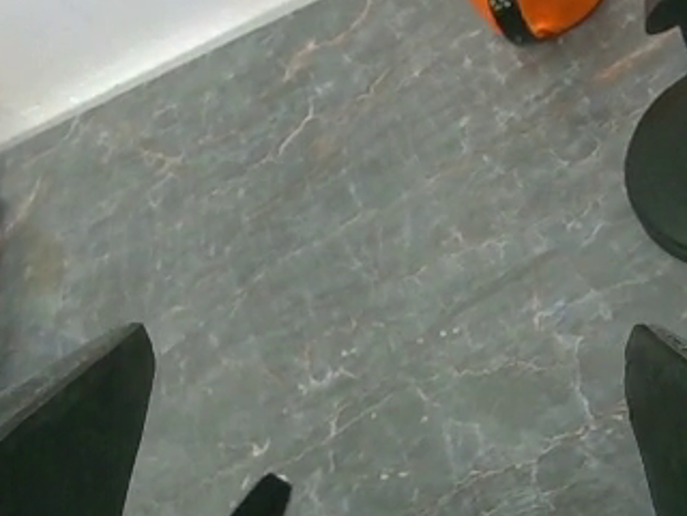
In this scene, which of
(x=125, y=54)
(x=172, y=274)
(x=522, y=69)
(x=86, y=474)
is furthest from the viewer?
(x=125, y=54)

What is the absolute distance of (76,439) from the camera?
0.12 meters

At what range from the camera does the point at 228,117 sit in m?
0.61

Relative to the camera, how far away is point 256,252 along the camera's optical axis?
539 mm

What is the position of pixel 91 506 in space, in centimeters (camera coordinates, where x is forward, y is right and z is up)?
(12.4, -3.6, -3.5)

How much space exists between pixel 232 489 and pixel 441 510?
0.425 feet

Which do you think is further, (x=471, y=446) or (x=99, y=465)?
(x=471, y=446)

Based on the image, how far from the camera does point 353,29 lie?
0.58 metres

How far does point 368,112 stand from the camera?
1.763 feet

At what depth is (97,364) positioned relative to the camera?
5.00 inches

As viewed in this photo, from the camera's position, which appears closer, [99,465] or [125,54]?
[99,465]

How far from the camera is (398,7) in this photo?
565 millimetres

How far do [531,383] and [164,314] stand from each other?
26.5 centimetres

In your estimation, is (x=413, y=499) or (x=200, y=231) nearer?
(x=413, y=499)

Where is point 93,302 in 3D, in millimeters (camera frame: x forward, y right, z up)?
(609, -176, -31)

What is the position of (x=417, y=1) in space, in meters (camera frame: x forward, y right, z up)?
(0.558, 0.050, 0.173)

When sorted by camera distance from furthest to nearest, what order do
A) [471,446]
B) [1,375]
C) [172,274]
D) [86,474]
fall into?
[1,375] → [172,274] → [471,446] → [86,474]

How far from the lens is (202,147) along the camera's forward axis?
0.62 metres

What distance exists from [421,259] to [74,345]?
274mm

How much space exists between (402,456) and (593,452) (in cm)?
9.7

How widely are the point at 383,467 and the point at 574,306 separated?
0.406 feet

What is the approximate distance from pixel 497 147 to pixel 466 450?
0.559 ft

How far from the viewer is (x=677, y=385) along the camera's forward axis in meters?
0.12
